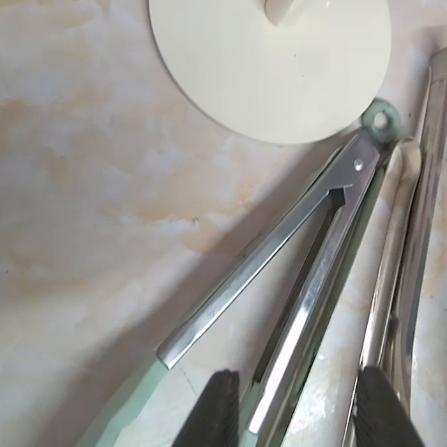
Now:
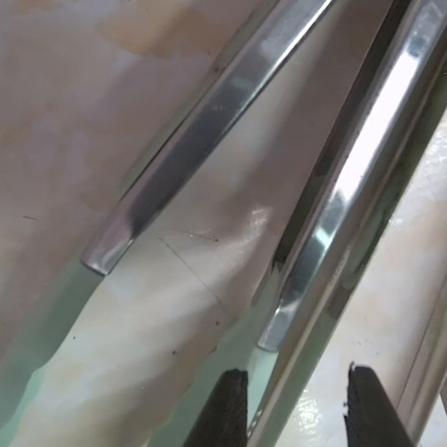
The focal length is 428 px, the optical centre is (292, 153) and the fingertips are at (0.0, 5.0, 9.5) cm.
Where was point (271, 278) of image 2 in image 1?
[253, 388]
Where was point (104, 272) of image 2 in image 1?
[169, 367]
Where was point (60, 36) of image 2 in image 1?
[155, 239]
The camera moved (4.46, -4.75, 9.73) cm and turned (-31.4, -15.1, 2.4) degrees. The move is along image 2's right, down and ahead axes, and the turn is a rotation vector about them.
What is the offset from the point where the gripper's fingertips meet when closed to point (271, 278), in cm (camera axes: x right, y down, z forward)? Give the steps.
Same point in image 1: (253, 388)
Lens distortion: small, but non-square pixels can throw off triangulation
Estimated depth ≈ 11.7 cm
Right of the camera ≈ -0.6 cm
Down from the camera ≈ 3.2 cm
Offset = (right, down, depth) - fingertips = (-0.6, 3.2, 11.7) - (0.0, 5.0, 9.5) = (-0.6, -1.8, 2.2) cm
Between the fingers? no
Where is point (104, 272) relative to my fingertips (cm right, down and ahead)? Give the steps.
Same point in image 1: (169, 367)
Lens distortion: small
Without the rotation = (169, 367) rotated by (31.4, 15.1, -2.4) degrees = (297, 115)
Parallax in x = 297 - 104 = 193 px
Pixels from centre = 297 - 292 = 5 px
Depth = (focal length · move right - pixels from centre · move ahead) / parallax = (428 · 4.46 - 5 · 9.73) / 193 = (1908.88 - 48.65) / 193 = 1860.23 / 193 = 9.6 cm
Right of the camera ≈ -4.3 cm
Down from the camera ≈ 2.5 cm
Offset = (right, down, depth) - fingertips = (-4.3, 2.5, 9.6) - (0.0, 5.0, 9.5) = (-4.3, -2.5, 0.1) cm
Between the fingers? no
